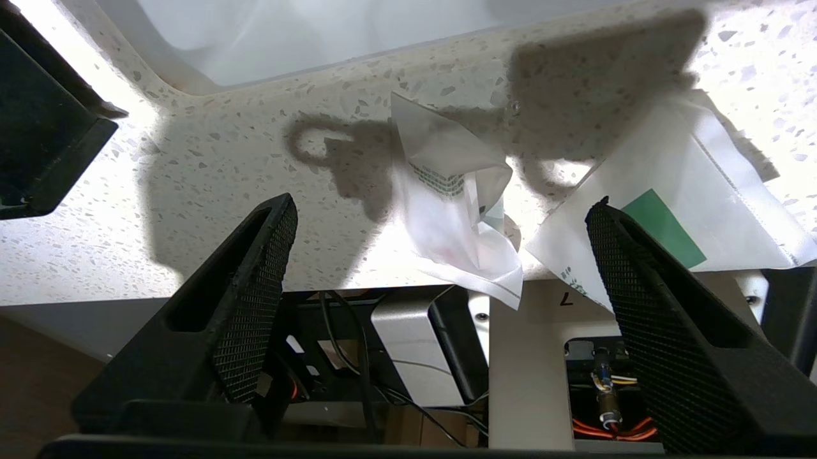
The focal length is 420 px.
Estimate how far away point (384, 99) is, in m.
0.148
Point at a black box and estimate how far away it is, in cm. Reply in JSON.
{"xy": [37, 146], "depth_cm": 13.8}
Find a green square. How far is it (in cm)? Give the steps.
Location: (663, 225)
Endpoints: (636, 198), (692, 266)
Size in the image = √((692 − 636)² + (266 − 198)²) = 88 px
Physical size ≈ 2.8 cm
Distance = focal length × physical size / size in the image = 420 × 2.8 / 88 = 13.4 cm
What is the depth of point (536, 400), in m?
0.248
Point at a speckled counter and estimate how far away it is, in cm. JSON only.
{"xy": [255, 159], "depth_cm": 17.8}
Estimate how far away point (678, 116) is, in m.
0.129
